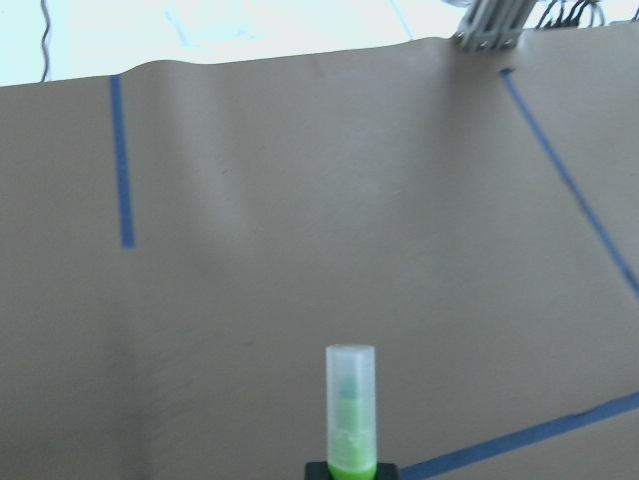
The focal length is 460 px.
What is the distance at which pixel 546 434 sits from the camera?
1.064 feet

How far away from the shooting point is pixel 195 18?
65.0 centimetres

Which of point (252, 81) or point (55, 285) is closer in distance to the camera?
point (55, 285)

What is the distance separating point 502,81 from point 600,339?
28.7 cm

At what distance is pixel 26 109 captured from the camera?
41.7cm

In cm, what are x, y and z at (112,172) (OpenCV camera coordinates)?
(-17.6, -6.0, 39.4)

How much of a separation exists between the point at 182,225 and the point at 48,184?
0.385 ft

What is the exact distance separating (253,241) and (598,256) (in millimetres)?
298

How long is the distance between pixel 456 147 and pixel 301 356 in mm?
255

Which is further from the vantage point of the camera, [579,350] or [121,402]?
[579,350]

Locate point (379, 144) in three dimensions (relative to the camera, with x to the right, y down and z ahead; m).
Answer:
(0.057, -0.093, 0.441)

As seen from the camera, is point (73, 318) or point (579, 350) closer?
point (73, 318)

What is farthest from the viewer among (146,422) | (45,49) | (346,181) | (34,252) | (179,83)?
(45,49)

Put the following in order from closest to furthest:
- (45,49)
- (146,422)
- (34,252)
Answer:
1. (146,422)
2. (34,252)
3. (45,49)

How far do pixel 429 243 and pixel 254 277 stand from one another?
150 millimetres

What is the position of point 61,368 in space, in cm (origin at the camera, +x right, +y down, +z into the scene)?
(-17.5, 8.5, 31.3)

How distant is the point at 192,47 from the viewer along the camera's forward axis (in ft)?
2.05

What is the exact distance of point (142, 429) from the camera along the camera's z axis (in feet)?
0.98

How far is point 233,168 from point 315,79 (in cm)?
14.0

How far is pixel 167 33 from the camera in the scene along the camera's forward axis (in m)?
0.64

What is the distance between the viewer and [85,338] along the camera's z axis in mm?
324

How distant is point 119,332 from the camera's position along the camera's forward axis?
12.93 inches

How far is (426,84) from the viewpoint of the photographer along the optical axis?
48.8 cm
